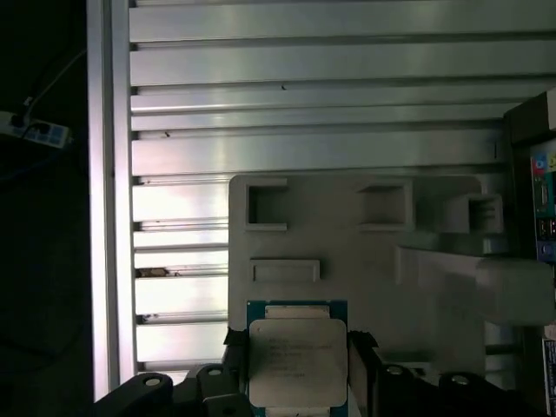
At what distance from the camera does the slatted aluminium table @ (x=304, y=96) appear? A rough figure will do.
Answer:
About 30 centimetres
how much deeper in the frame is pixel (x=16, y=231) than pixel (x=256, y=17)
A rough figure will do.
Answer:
About 80 centimetres
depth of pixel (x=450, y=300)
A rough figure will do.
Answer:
About 21 centimetres
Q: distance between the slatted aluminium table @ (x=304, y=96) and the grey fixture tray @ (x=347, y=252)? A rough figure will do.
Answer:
About 14 centimetres
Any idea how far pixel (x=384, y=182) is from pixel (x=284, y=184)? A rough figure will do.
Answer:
About 7 centimetres
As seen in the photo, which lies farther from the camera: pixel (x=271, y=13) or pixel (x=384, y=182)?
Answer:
Pixel (x=271, y=13)
